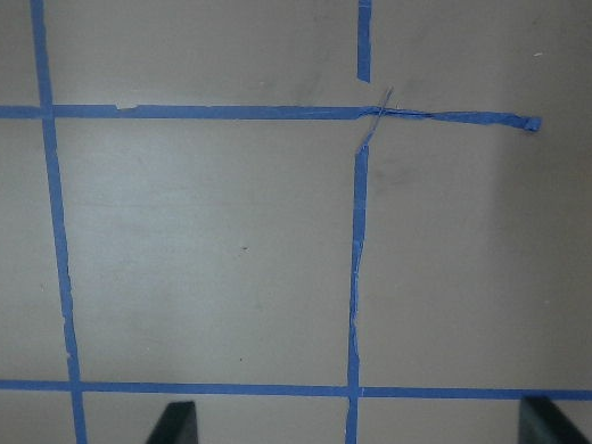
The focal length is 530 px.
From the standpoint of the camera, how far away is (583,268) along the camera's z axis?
0.423m

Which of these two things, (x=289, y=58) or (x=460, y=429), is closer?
(x=289, y=58)

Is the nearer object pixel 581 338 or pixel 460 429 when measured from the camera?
pixel 581 338

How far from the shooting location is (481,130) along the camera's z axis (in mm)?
398

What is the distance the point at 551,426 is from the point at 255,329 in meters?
0.345

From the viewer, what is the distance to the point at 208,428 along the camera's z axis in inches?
19.00

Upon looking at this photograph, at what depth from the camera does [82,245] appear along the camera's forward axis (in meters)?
0.441

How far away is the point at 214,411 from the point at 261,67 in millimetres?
301

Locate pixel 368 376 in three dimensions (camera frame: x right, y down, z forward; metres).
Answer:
(0.063, 0.135, 0.459)

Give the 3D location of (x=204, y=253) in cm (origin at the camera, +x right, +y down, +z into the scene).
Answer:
(-7.5, 2.6, 43.7)

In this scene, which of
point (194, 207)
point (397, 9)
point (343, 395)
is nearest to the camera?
point (397, 9)

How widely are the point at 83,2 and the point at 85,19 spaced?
12 mm

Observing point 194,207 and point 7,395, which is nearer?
point 194,207

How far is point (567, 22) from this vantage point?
1.228ft

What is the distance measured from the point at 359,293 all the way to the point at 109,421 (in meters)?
0.257

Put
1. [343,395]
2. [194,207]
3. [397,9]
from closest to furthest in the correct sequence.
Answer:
[397,9], [194,207], [343,395]

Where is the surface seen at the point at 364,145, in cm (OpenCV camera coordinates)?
(5.3, -5.9, 40.6)

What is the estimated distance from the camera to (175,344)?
18.15 inches

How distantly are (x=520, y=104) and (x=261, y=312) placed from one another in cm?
26.4

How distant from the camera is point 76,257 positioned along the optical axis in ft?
1.458

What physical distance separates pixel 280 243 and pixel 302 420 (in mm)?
168

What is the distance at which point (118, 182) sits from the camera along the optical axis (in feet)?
1.395

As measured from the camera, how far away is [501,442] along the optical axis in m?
0.470
